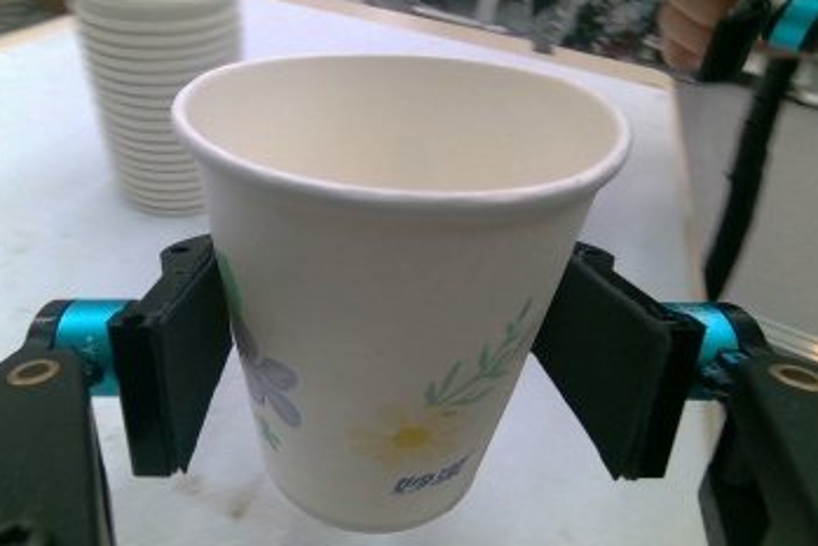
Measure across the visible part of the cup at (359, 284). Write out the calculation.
Physical span ≈ 5.5 cm
Edge pixels: (233, 319), (579, 226)
Span in pixels = √((579 − 233)² + (319 − 226)²) = 358 px
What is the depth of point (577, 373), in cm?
8.7
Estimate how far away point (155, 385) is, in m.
0.07
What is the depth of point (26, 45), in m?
0.41
